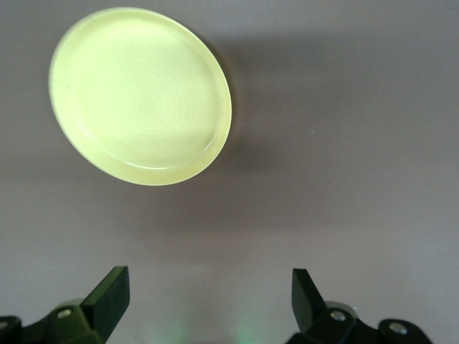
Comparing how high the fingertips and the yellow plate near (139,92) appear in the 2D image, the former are lower.
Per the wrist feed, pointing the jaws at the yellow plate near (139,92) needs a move up.
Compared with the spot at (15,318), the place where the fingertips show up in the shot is higher.
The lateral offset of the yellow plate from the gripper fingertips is 87 millimeters left.
